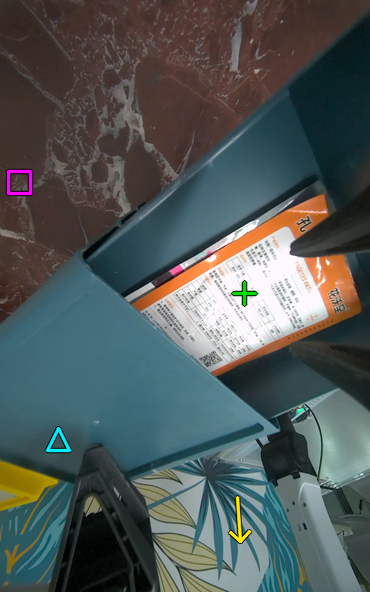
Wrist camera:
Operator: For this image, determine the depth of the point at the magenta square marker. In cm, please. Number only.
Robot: 26.7
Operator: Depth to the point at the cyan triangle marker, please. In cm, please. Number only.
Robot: 17.3
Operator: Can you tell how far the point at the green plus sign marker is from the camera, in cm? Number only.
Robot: 17.3
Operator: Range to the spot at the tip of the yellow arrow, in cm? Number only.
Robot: 55.3
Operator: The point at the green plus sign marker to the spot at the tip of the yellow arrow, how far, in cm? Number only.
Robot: 75.7
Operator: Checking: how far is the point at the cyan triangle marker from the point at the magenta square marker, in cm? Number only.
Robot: 30.1
